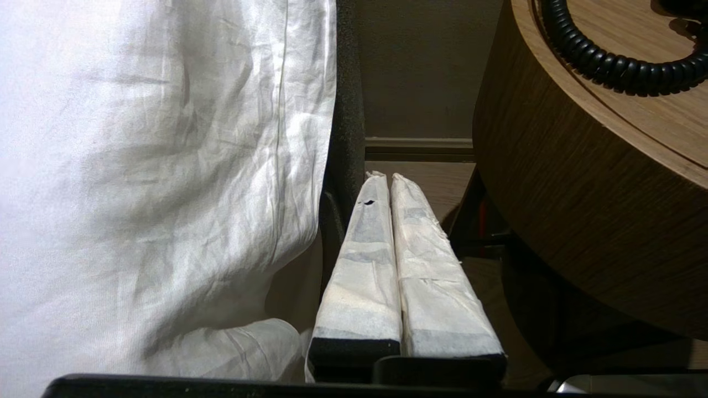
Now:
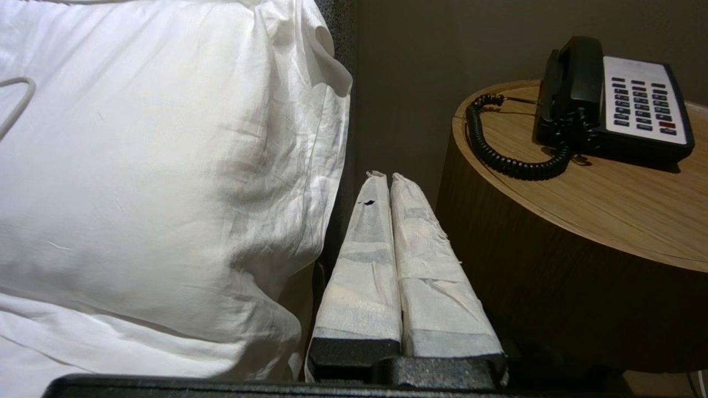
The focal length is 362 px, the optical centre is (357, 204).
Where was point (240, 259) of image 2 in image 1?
[166, 331]
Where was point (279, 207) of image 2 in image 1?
[234, 193]
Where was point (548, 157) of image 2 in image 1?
[686, 42]
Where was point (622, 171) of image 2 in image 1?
out of view
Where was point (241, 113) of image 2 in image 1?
[120, 37]
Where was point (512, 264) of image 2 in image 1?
[603, 229]
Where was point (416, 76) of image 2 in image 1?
out of view
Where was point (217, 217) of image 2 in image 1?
[103, 274]
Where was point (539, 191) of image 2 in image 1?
[674, 118]
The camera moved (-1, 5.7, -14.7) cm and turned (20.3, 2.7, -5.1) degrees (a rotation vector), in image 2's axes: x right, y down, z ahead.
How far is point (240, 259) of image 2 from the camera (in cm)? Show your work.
Match in image 1: (166, 331)
Lens distortion: small
Corrected for the turn = (166, 331) rotated by (-20.3, -2.7, 5.1) degrees = (79, 486)
Parallax in y = 486 - 259 = 227 px
Pixels from centre = 486 - 204 = 282 px
Depth = (focal length * move down - pixels from centre * move ahead) / parallax = (362 * 5.7 - 282 * (-14.7)) / 227 = (2063.4 - (-4145.4)) / 227 = 6208.8 / 227 = 27.4 cm
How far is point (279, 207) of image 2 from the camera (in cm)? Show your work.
Match in image 1: (234, 193)
Lens distortion: small
Corrected for the turn = (234, 193) rotated by (-20.3, -2.7, 5.1) degrees = (204, 314)
Parallax in y = 314 - 207 = 107 px
Pixels from centre = 314 - 204 = 110 px
Depth = (focal length * move down - pixels from centre * move ahead) / parallax = (362 * 5.7 - 110 * (-14.7)) / 107 = (2063.4 - (-1617)) / 107 = 3680.4 / 107 = 34.4 cm
